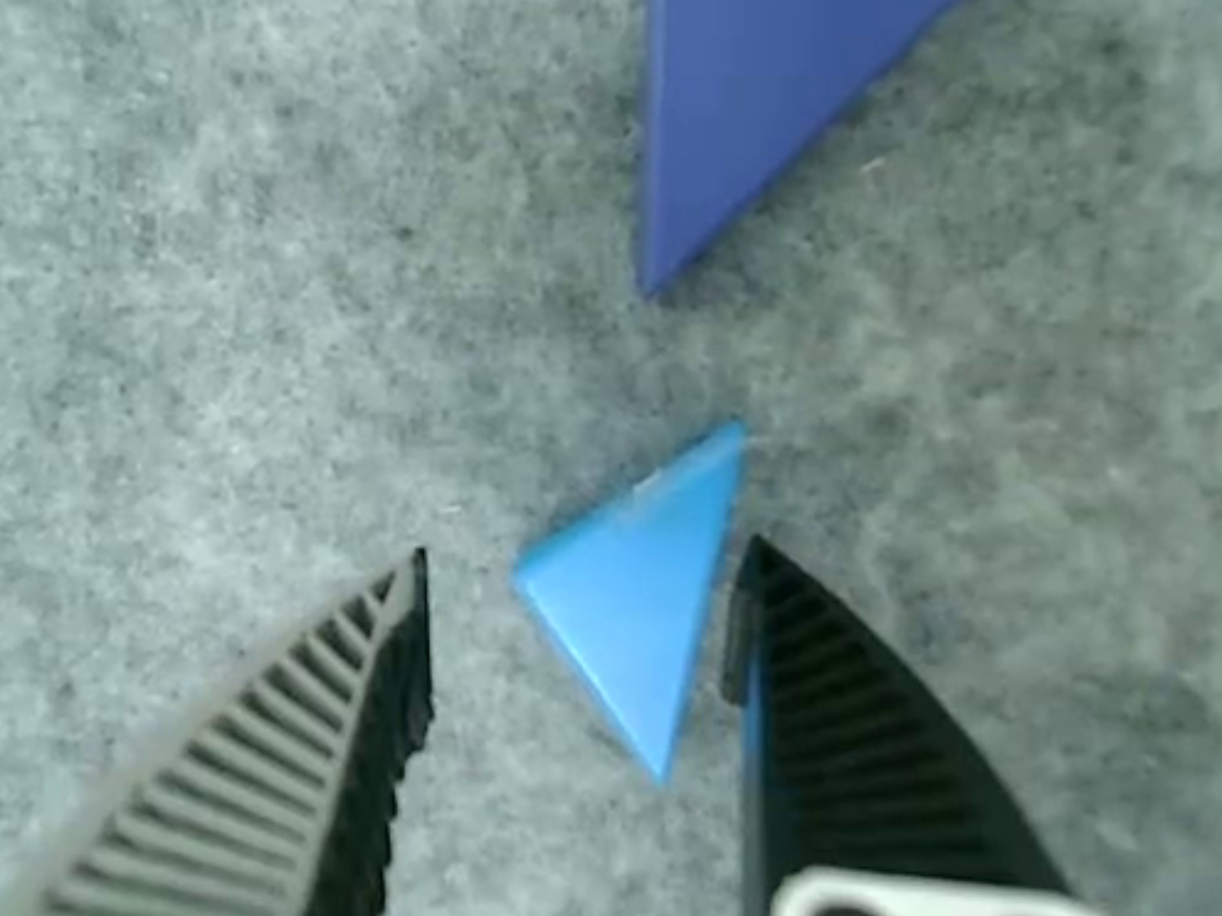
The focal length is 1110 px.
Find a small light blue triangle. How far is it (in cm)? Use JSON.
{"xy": [638, 578], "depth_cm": 13.9}
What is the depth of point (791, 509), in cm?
14.5
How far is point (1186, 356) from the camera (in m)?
0.142
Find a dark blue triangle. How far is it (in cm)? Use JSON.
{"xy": [796, 11], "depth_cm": 12.4}
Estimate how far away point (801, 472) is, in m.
0.144
